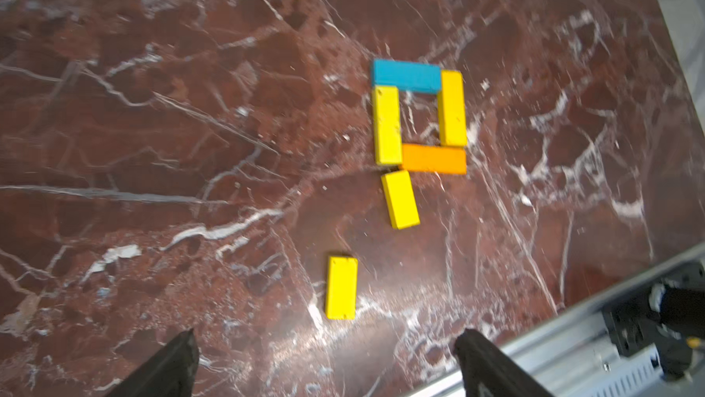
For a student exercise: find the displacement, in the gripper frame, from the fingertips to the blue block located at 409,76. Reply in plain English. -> The hand-frame displacement from the fingertips to the blue block located at 409,76 is 0.102m to the right, 0.063m up and 0.296m forward.
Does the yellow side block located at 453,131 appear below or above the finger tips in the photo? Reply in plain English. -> The yellow side block located at 453,131 appears above the finger tips in the photo.
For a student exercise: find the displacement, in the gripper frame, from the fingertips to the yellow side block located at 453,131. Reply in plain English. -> The hand-frame displacement from the fingertips to the yellow side block located at 453,131 is 0.160m to the right, 0.004m up and 0.270m forward.
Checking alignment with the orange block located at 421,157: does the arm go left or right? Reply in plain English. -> Horizontally, the orange block located at 421,157 is offset from the gripper to the right.
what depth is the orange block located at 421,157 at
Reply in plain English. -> The photo places the orange block located at 421,157 at a depth of 0.323m.
